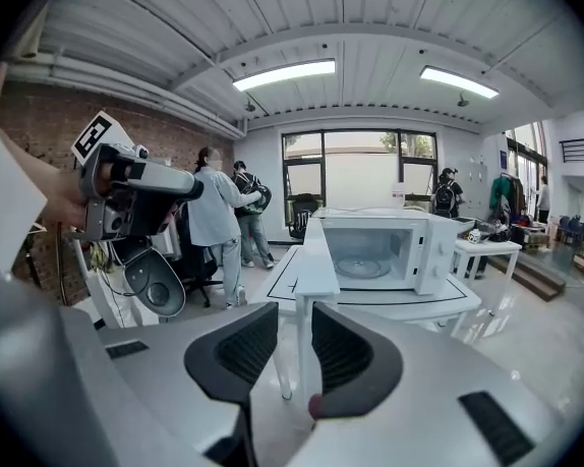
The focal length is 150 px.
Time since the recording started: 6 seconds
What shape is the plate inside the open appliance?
The plate is round.
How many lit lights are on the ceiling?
There are two lit lights on the ceiling.
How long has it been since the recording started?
It has been 6 seconds since the recording started.
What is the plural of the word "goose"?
The plural of "goose" is "geese".
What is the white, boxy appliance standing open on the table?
A microwave
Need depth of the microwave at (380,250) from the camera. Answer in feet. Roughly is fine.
2 ft.
